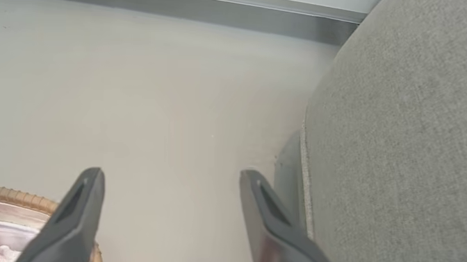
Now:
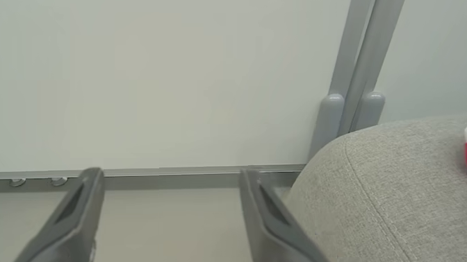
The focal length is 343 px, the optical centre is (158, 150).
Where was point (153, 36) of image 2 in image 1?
out of view
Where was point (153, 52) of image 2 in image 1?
out of view
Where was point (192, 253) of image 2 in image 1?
[201, 93]
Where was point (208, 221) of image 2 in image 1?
[226, 62]
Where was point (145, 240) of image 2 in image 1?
[147, 70]
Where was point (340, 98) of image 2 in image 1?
out of view
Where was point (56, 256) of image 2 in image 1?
on the gripper
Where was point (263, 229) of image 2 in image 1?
on the gripper
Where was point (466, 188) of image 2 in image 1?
out of view
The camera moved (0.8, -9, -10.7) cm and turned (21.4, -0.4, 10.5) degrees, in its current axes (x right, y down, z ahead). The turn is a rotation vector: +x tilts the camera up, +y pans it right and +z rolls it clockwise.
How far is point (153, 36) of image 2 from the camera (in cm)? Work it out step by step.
Match in image 1: out of view, so can't triangulate
Depth by eye ≈ 53.7 cm
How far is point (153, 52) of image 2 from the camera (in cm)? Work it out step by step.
Match in image 1: out of view, so can't triangulate
Depth by eye ≈ 55.3 cm
